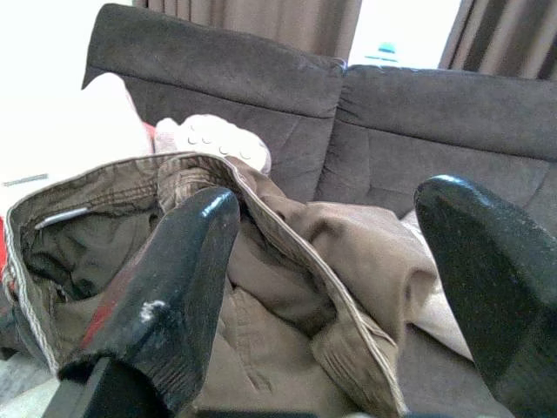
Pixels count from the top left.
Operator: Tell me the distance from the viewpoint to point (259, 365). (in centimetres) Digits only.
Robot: 17.5
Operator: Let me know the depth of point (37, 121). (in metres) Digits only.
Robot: 0.687
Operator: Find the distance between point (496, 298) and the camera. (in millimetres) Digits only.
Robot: 69
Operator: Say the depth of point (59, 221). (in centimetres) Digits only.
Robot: 26.3
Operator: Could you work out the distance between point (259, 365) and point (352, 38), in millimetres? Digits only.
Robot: 1235
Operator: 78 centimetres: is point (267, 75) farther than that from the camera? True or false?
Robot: true
